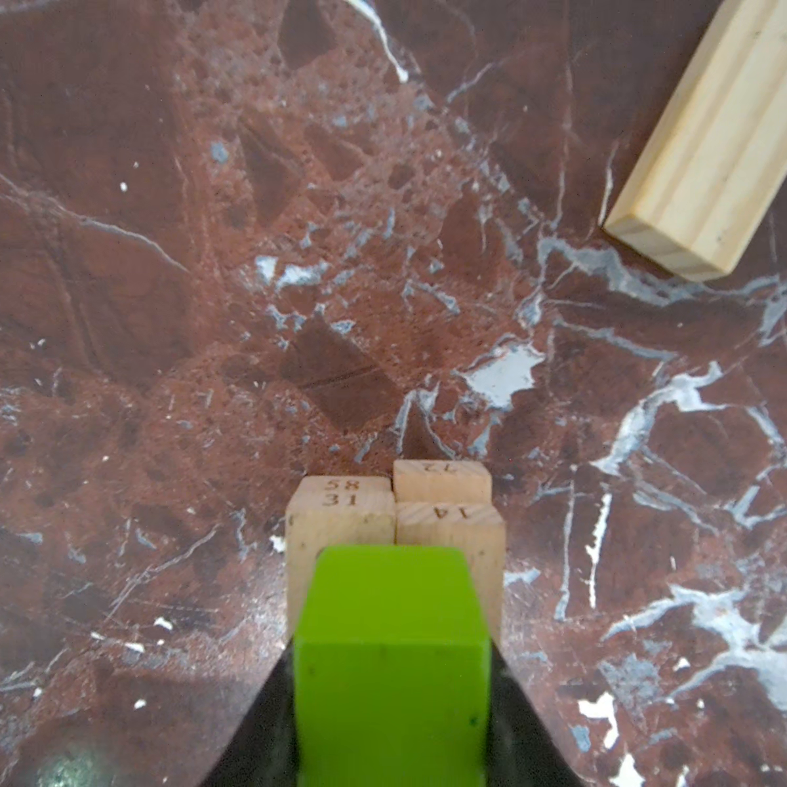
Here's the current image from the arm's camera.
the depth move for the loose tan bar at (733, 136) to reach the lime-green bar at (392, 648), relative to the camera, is closer
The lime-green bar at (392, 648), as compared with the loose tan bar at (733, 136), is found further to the left in the image.
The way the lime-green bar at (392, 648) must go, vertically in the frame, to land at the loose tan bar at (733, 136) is up.
